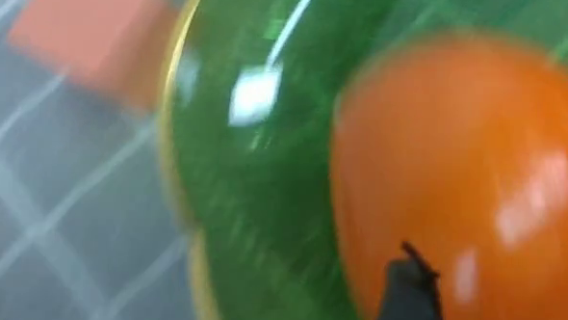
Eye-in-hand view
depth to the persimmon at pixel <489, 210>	14.5 centimeters
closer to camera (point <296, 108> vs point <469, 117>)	point <469, 117>
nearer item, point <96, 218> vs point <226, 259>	point <226, 259>
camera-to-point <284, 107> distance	25.6 centimeters
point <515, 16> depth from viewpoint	26.1 centimeters
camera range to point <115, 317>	28.2 centimeters
